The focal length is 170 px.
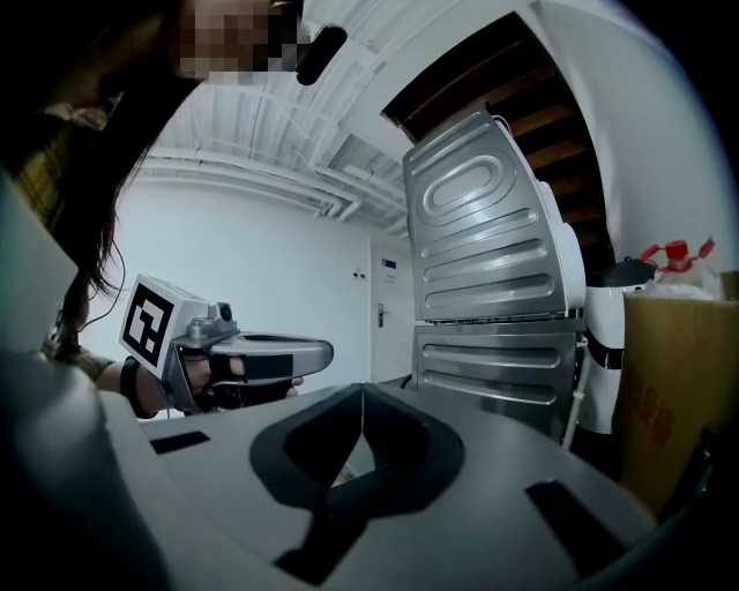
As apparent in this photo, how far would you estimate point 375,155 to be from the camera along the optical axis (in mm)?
1505

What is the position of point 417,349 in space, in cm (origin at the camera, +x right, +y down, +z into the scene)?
(17.9, 18.6, 60.2)

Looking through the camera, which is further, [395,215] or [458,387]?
[395,215]

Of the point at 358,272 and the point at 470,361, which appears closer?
the point at 470,361

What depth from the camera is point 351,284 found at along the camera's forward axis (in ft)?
6.92

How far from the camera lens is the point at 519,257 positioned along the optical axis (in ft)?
1.18

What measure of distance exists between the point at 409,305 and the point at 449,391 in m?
2.18

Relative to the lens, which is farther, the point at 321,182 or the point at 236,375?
the point at 321,182

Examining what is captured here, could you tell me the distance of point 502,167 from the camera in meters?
0.37

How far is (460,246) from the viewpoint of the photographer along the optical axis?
19.67 inches

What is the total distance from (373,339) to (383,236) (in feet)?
4.96

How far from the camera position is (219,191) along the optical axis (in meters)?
1.34

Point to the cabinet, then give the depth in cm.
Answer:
[491,301], 41.5 cm

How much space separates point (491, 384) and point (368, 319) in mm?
1822

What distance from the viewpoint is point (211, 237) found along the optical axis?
129.2 centimetres

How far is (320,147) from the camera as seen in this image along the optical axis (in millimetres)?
1139

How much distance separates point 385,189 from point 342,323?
1.61 m

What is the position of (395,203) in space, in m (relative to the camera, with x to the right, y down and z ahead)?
(0.330, -1.111, 1.913)

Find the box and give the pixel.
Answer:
(676, 394)
